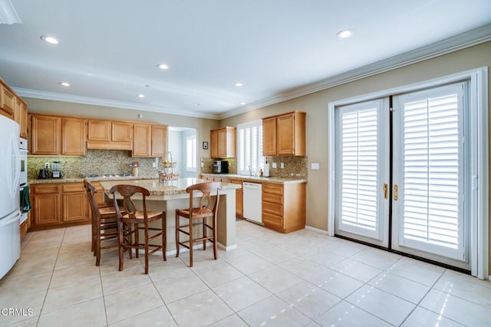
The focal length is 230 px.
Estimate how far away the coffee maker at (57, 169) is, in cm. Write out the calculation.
Opposite edges: (56, 160), (56, 178)
True size ≈ 36.5 cm
Apparent size = 178 − 160 = 18 px
Distance = focal length × true size ÷ apparent size = 230 × 36.5 ÷ 18 = 466.4 cm
